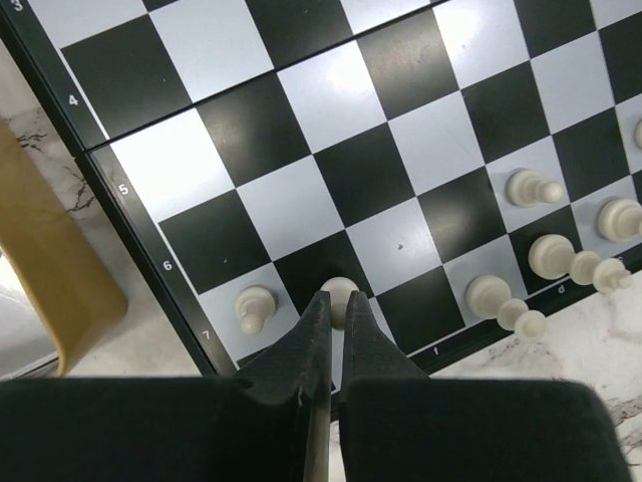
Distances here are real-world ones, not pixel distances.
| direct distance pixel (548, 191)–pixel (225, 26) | 0.131 meters |
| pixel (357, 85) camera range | 0.163 meters |
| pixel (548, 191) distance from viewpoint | 0.155 meters |
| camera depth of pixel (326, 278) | 0.177 meters |
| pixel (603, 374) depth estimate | 0.219 meters |
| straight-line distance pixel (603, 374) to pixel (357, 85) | 0.198 meters |
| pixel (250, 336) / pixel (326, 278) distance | 0.039 meters |
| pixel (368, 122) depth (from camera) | 0.166 meters |
